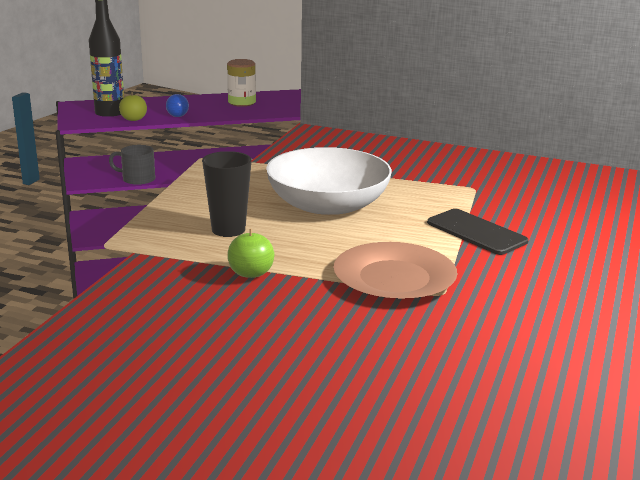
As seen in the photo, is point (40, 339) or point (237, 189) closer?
point (40, 339)

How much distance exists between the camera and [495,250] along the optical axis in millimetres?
1322

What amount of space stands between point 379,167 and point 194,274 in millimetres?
398

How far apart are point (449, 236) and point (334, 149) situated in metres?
0.276

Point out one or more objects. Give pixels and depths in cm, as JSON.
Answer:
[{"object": "phone", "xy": [478, 231], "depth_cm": 137.5}, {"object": "cup", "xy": [227, 191], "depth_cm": 132.0}]

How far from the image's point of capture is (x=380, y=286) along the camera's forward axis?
1221 millimetres

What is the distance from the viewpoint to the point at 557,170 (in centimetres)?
163.6

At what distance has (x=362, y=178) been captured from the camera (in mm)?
1517

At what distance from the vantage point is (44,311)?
301.3 centimetres

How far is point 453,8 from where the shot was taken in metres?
1.685

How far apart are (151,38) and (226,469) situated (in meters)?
4.697

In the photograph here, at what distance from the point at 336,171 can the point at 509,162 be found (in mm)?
341

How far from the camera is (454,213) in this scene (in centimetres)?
143.3

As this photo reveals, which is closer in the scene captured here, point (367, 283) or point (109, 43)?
point (367, 283)

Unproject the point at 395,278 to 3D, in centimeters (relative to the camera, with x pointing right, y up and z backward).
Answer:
(10.2, -5.2, -124.2)

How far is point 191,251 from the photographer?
1.313 metres

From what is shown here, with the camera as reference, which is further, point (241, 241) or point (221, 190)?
point (221, 190)

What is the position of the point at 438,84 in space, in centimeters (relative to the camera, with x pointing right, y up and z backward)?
(22.5, 29.5, -175.2)
